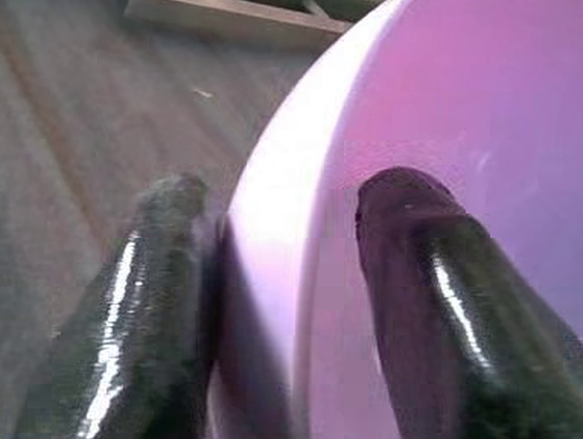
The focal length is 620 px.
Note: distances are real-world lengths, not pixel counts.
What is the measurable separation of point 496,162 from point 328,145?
0.106m

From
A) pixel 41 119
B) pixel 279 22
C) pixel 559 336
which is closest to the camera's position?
pixel 559 336

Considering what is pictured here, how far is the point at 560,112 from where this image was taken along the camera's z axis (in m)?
0.160

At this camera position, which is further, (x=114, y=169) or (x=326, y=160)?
(x=114, y=169)

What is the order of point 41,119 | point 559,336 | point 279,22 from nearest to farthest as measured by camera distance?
point 559,336 < point 41,119 < point 279,22

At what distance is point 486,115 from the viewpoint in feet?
0.513

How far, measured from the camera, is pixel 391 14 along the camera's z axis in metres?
0.085

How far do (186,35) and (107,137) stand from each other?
0.073 meters

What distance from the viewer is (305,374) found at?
0.067m

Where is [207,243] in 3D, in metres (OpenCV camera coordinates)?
(-0.011, 0.003, 0.080)

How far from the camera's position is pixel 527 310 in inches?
2.63

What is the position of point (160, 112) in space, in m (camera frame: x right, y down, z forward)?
(-0.040, -0.033, 0.184)

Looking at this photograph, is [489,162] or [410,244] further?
[489,162]

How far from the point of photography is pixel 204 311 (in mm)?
72

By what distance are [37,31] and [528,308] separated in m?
0.166

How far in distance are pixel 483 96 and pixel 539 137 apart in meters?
0.023

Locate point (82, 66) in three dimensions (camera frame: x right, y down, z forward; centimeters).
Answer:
(-6.4, -4.6, 17.9)

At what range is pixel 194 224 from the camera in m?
0.080

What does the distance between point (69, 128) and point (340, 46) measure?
3.78 inches

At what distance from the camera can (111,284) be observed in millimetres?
68

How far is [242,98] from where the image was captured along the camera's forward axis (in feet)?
0.699

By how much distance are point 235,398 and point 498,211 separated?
119 millimetres

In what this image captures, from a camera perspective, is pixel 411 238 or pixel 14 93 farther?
pixel 14 93
